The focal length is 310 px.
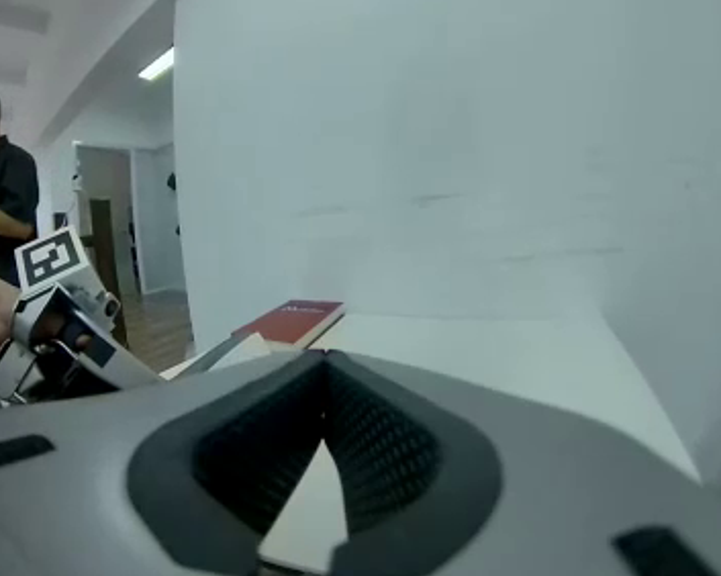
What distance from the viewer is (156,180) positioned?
403.8 centimetres

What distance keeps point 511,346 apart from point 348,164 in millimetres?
553

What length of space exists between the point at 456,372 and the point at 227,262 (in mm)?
819

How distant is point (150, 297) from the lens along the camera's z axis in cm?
406.4

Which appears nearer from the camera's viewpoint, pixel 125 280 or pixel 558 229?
pixel 558 229

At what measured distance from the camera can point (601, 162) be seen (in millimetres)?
519

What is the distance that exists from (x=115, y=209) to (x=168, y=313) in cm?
206.7

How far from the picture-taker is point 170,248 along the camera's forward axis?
14.488 feet

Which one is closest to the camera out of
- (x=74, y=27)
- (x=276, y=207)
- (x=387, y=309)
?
(x=387, y=309)

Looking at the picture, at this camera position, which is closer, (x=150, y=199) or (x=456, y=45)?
(x=456, y=45)

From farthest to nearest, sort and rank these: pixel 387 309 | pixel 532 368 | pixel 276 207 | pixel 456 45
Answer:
pixel 276 207
pixel 387 309
pixel 456 45
pixel 532 368

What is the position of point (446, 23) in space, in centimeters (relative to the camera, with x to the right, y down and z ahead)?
(22.1, -59.2, 54.3)

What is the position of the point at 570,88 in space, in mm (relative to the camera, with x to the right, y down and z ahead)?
(451, -378, 495)

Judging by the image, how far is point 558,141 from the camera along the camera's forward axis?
54.1 centimetres

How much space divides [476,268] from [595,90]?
456 mm

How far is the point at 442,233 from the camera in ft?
2.280

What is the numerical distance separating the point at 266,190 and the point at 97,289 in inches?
27.96

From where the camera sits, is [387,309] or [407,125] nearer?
[407,125]

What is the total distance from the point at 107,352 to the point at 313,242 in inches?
26.62

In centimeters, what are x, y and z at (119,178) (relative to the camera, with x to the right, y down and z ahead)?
(-365.1, -148.9, 365.0)

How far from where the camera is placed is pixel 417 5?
0.550 meters

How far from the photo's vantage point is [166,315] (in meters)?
3.269

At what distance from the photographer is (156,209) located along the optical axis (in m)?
4.145
